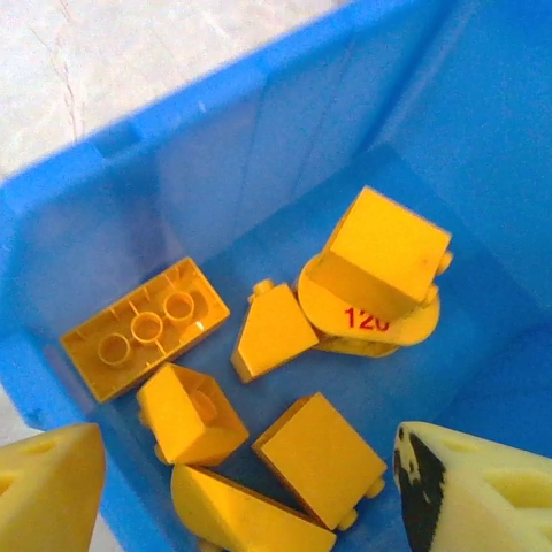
How far to go forward till I'm level with the blue tray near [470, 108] (centimeters)? Answer: 15
In order to align with the blue tray, should the arm translate left or right? Answer: right
